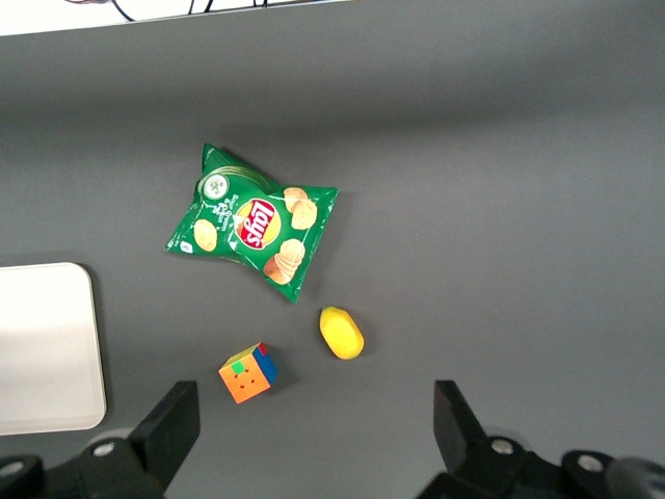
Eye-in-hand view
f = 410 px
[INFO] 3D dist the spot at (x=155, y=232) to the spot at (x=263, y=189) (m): 0.189
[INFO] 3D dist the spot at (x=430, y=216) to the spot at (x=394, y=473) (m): 0.391
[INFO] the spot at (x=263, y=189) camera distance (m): 0.548
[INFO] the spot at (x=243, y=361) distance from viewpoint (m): 0.561
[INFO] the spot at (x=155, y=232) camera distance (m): 0.609
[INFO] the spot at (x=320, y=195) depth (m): 0.552
